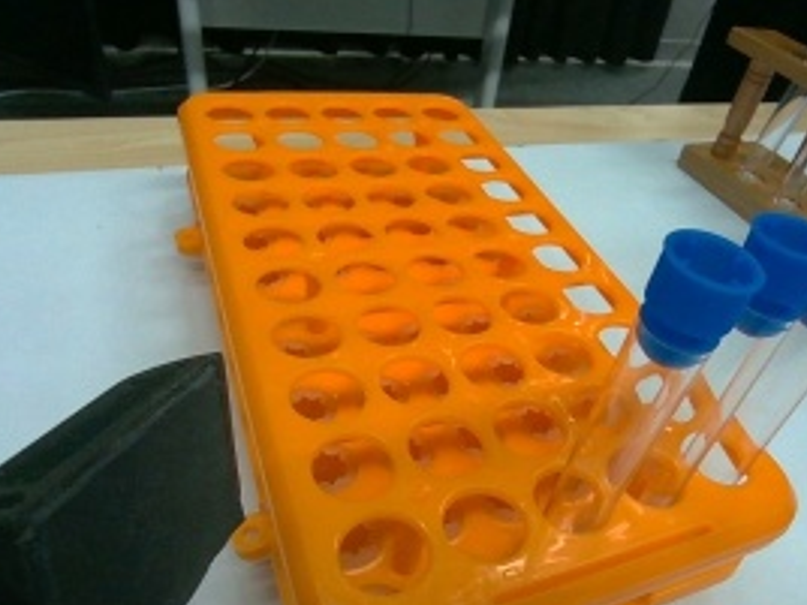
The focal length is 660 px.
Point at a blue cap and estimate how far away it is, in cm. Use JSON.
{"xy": [709, 278], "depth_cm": 10.5}
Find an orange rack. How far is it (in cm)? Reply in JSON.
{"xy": [429, 314], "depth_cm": 19.0}
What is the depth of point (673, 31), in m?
2.608
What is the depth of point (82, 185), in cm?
28.8
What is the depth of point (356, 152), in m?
0.255
